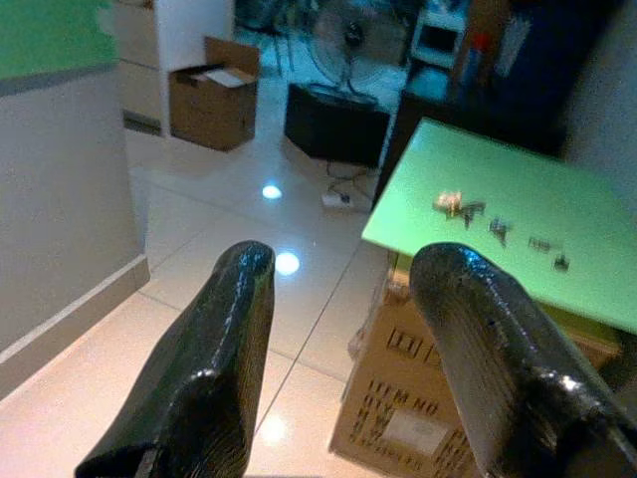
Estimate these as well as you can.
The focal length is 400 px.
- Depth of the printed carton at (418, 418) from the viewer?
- 0.679 meters
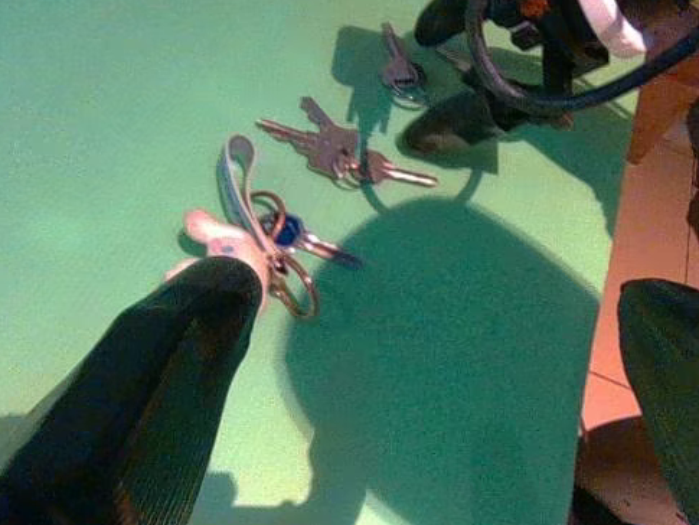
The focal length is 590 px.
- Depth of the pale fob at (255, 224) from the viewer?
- 0.237 meters
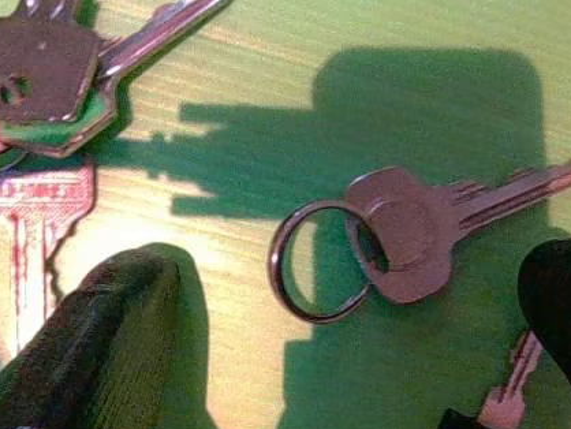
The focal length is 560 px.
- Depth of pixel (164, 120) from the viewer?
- 0.110 meters
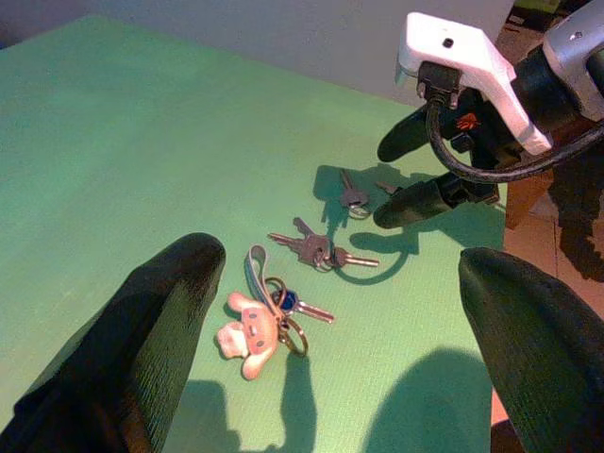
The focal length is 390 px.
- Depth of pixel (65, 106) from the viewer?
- 0.389 meters
